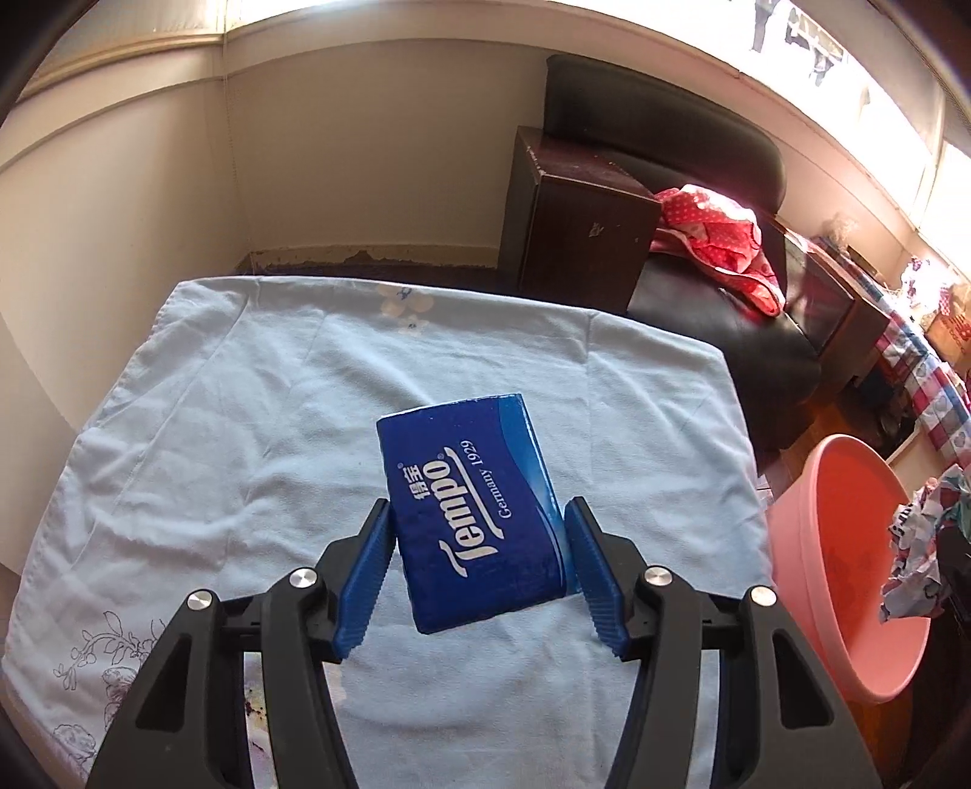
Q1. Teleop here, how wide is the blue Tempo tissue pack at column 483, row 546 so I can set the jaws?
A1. A gripper closing on the blue Tempo tissue pack at column 483, row 546 needs an opening of about 2.0 in.

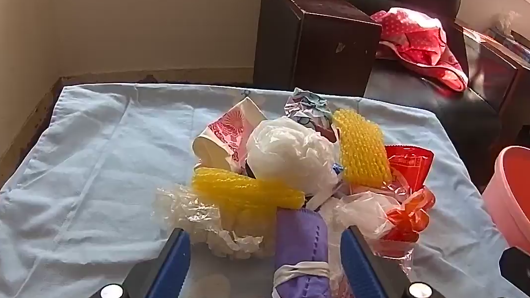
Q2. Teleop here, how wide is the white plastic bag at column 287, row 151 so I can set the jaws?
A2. A gripper closing on the white plastic bag at column 287, row 151 needs an opening of about 2.5 in.

